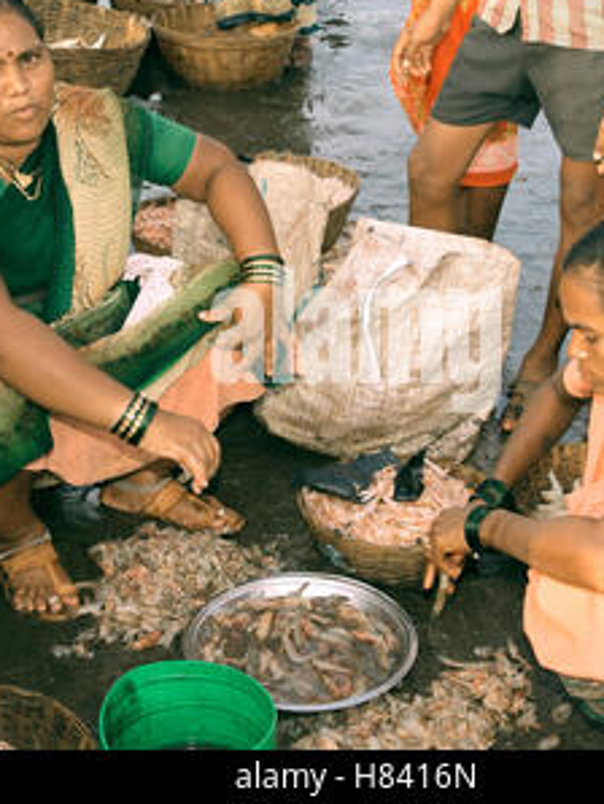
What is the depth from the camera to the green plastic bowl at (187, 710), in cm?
245.1
